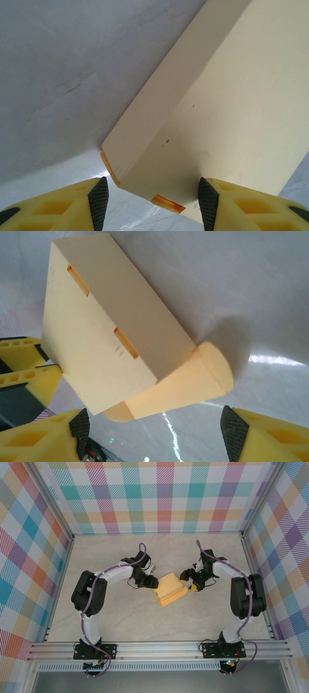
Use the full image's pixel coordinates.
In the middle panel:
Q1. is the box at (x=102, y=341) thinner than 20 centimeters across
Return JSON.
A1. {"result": true}

